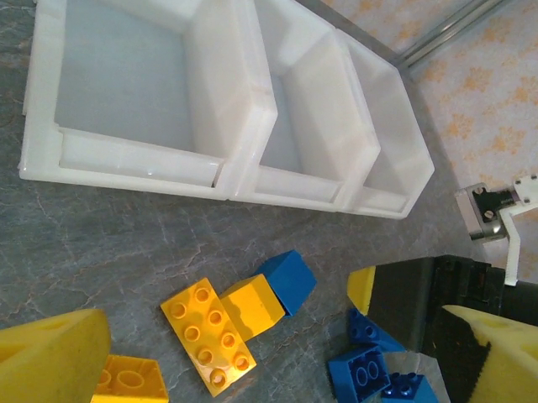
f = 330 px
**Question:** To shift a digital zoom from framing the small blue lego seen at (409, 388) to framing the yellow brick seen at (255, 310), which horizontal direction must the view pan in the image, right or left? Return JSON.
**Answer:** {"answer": "left"}

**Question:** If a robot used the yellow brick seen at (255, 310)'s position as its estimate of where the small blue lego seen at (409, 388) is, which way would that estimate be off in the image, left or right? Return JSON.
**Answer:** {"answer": "left"}

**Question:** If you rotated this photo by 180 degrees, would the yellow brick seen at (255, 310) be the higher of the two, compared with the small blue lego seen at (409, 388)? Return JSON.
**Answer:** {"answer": "no"}

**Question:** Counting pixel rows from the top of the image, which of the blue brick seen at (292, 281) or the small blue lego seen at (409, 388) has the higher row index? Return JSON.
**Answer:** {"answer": "the small blue lego"}

